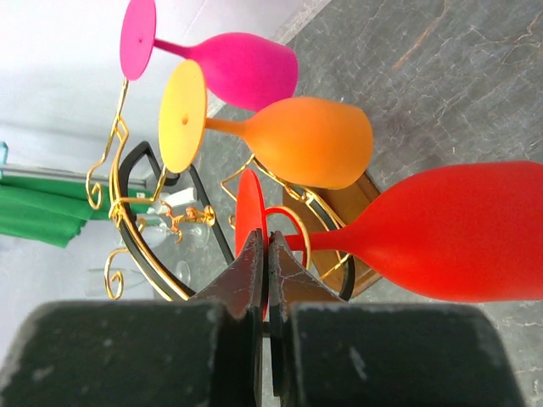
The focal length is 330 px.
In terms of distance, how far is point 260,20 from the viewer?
1.695 feet

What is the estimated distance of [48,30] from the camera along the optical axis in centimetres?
47.8

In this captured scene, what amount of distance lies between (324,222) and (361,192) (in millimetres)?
62

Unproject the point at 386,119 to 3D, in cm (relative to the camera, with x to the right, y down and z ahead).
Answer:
(14.3, -10.5, 41.0)

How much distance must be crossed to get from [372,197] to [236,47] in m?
0.232

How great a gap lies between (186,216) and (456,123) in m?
0.295

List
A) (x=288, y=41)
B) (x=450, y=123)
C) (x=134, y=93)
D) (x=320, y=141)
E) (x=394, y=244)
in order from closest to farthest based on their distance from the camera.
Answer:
(x=394, y=244) → (x=320, y=141) → (x=450, y=123) → (x=288, y=41) → (x=134, y=93)

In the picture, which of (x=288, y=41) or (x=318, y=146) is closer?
(x=318, y=146)

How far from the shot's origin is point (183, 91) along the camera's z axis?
8.69 inches

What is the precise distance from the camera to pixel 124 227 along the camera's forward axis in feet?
0.855

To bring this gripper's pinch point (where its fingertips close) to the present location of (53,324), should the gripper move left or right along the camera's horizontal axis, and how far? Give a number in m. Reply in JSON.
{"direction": "left", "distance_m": 0.020}

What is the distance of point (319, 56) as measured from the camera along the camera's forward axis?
1.653 ft

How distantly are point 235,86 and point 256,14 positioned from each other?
0.236 meters

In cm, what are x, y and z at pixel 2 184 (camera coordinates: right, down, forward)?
(-48.6, -3.6, 59.1)

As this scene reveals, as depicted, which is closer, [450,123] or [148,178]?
[450,123]

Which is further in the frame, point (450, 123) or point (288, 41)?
point (288, 41)

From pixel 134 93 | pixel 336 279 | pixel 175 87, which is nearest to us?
pixel 175 87

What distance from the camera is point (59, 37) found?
492mm

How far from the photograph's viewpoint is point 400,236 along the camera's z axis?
16.3 cm

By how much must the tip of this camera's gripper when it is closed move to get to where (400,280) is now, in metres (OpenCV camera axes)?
(0.069, 0.022, 0.022)

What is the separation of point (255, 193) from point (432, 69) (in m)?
0.325

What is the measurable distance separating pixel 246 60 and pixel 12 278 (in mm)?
829

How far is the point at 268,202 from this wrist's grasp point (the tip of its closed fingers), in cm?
42.2

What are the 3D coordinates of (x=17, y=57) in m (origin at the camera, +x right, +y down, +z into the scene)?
(-0.398, -0.231, 0.514)

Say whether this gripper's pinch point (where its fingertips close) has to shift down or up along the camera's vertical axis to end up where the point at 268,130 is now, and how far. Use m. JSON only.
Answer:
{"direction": "up", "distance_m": 0.075}

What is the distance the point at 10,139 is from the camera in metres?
0.735

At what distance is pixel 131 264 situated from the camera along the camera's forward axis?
0.987 m
